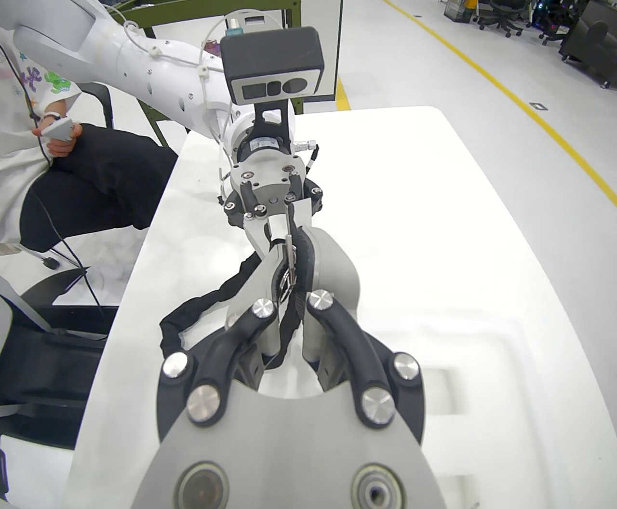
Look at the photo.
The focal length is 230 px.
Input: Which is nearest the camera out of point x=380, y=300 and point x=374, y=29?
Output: point x=380, y=300
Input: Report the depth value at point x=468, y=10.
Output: 2405 millimetres
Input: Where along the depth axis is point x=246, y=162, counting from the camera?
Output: 229 millimetres
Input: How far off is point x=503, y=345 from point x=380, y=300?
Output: 136 millimetres
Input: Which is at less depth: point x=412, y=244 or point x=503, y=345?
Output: point x=503, y=345
